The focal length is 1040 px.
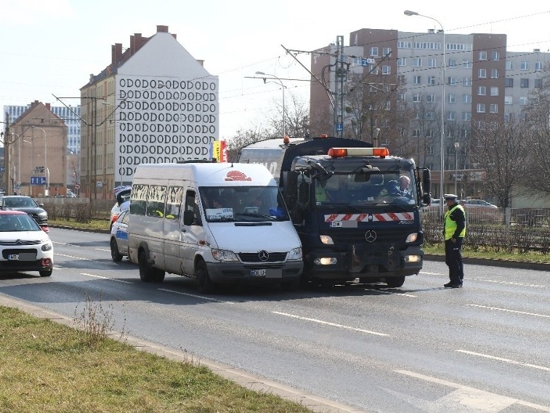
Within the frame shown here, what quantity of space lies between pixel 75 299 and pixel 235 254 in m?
2.85

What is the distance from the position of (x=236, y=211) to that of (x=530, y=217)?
1545 cm

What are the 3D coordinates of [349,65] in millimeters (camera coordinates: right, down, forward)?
(2876, -5457, 40212)

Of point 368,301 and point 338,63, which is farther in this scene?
point 338,63

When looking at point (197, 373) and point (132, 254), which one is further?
point (132, 254)

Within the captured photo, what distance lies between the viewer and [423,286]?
2081 cm

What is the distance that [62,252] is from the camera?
3239 centimetres

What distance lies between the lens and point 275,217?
18.9m

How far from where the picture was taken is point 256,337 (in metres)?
12.8

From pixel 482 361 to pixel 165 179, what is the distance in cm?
1114

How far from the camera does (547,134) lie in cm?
5128

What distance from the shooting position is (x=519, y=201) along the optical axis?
77955mm

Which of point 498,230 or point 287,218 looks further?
point 498,230

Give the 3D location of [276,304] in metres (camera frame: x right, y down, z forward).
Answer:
(0.02, 1.61, 17.05)

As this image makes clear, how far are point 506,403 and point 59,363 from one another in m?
4.09

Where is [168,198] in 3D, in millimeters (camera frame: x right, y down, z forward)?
(-2094, -165, 20458)

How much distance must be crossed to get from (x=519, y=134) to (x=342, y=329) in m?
55.6

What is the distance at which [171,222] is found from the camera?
65.6ft

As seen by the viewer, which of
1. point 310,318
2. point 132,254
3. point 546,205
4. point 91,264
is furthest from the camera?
point 546,205

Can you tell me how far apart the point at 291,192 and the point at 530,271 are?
879cm

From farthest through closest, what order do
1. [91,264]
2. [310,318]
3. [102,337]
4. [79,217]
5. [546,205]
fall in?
[546,205]
[79,217]
[91,264]
[310,318]
[102,337]

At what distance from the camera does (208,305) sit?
16.8 m

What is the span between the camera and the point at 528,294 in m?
19.2
